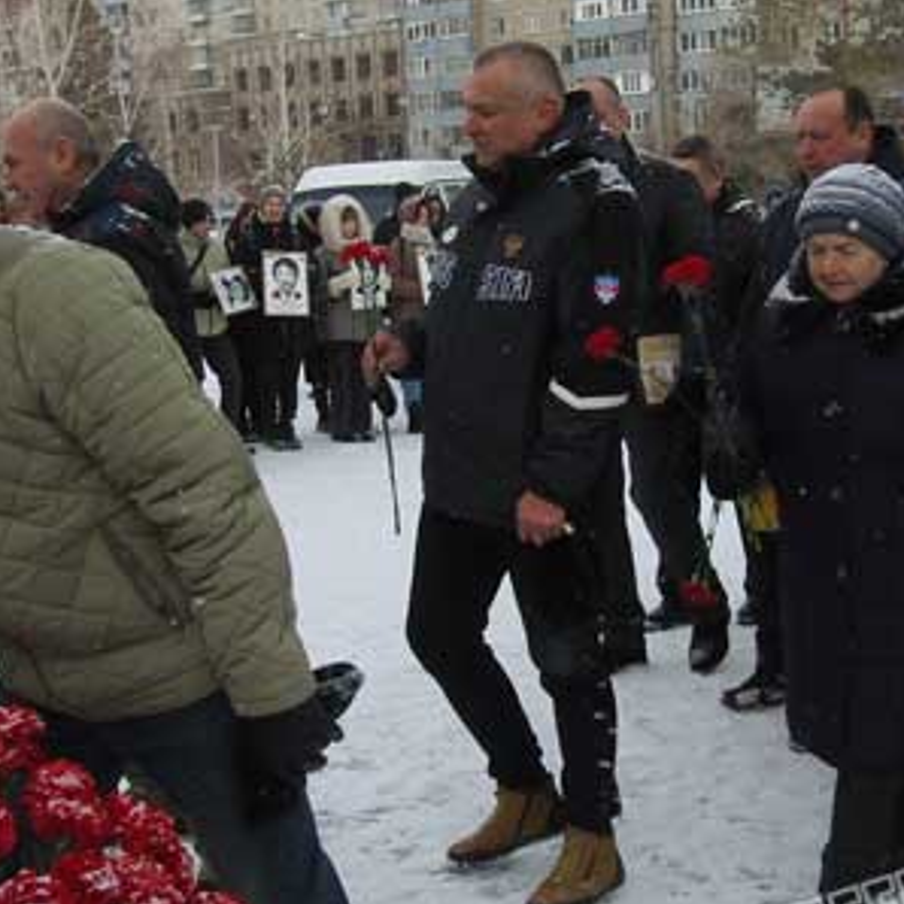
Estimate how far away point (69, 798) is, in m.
2.443
